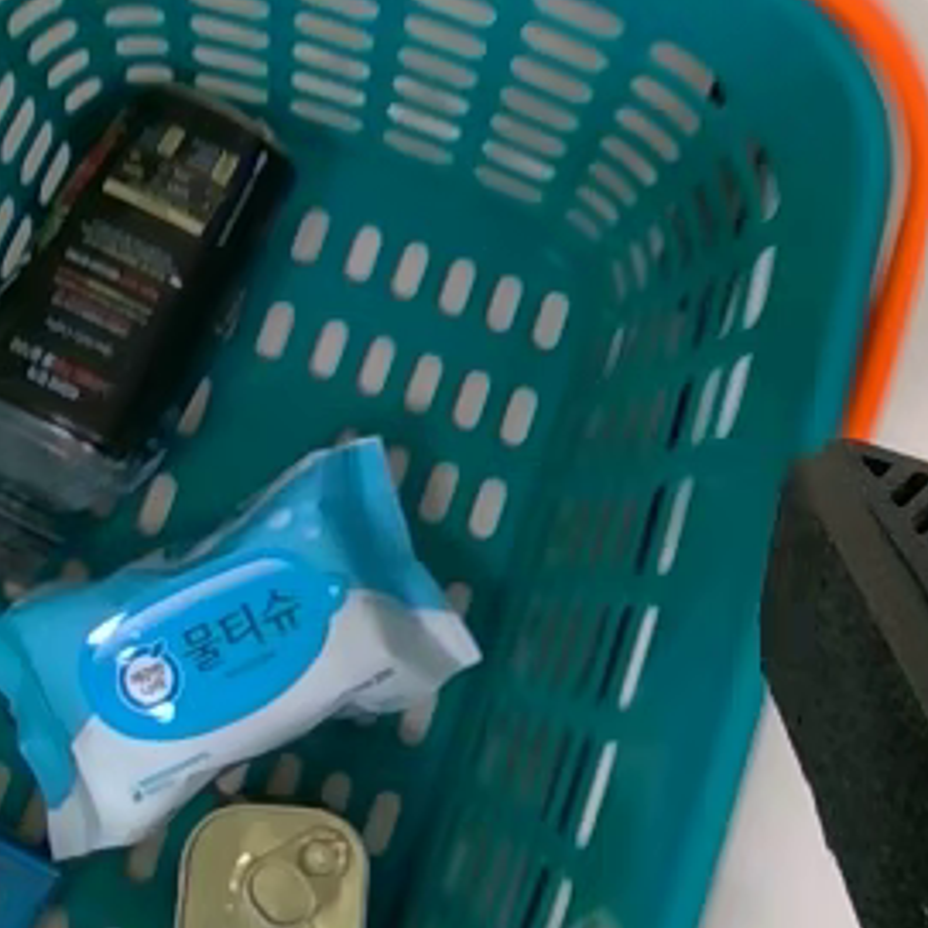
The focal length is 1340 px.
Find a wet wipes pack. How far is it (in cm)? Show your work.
Location: (152, 676)
Opposite edges: (21, 748), (411, 556)
Apparent size = sqrt((411 - 21)^2 + (748 - 556)^2) = 435 px
True size: about 13.8 cm
Distance = focal length * true size / apparent size = 1340 * 13.8 / 435 = 42.5 cm
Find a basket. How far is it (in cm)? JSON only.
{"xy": [577, 101], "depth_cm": 40.2}
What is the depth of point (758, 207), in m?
0.350
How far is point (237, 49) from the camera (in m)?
0.443
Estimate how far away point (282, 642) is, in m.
0.406
